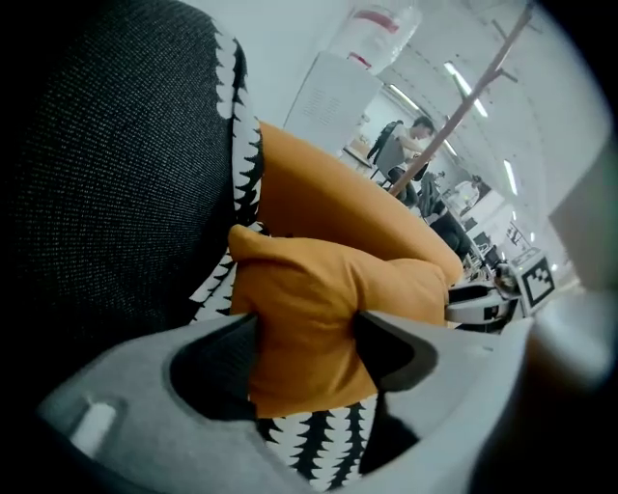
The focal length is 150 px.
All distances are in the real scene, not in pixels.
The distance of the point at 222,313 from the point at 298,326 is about 0.11 meters.
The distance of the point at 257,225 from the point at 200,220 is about 0.11 meters.
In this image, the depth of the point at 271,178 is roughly 0.18 meters.
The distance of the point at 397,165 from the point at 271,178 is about 1.79 meters.
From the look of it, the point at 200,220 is 0.13 meters from the camera.
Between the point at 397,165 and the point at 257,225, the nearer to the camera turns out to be the point at 257,225.
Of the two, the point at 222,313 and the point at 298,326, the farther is the point at 222,313.
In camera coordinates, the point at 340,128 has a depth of 0.52 meters.
